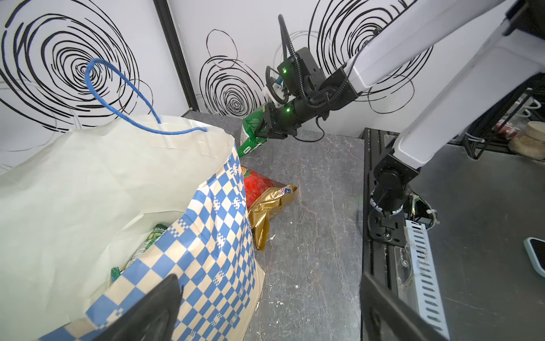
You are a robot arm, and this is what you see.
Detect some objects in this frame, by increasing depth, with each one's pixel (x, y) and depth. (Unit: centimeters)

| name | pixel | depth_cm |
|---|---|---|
| blue checkered paper bag | [194, 180] | 32.2 |
| red and gold snack bag | [266, 197] | 43.0 |

